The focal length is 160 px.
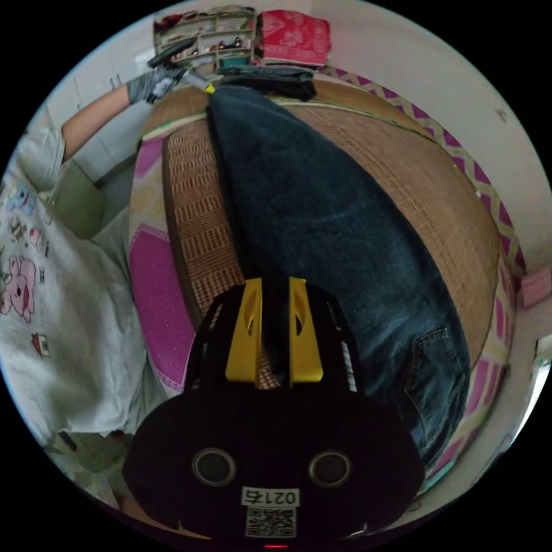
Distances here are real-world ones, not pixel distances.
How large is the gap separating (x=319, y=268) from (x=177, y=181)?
342 mm

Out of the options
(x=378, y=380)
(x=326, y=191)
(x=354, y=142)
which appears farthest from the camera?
(x=354, y=142)

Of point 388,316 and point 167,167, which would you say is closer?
point 388,316

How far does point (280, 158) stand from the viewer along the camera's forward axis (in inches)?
12.10

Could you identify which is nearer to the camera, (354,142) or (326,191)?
(326,191)

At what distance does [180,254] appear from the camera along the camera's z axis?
240mm

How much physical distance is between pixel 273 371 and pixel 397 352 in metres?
0.192

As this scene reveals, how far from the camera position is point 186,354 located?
0.669 ft

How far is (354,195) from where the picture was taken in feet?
0.929

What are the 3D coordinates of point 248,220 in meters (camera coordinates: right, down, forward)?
(-0.045, -0.089, 0.253)

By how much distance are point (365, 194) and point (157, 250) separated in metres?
0.420

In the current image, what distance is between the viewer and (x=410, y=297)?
0.223 m

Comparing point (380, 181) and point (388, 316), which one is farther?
point (380, 181)

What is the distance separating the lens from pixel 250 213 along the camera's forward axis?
0.255 m

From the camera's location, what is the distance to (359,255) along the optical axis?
242 millimetres

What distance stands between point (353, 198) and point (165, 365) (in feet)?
1.446

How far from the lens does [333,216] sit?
0.263 m

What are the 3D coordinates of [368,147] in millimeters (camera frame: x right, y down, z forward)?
(299, -420, 386)

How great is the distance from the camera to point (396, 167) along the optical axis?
1.217 ft

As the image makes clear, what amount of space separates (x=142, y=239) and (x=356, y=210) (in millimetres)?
412

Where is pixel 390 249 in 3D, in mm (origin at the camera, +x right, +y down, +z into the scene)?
(209, -50, 254)

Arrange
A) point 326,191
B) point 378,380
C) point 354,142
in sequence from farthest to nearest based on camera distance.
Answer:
1. point 354,142
2. point 326,191
3. point 378,380

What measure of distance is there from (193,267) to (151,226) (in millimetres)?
148
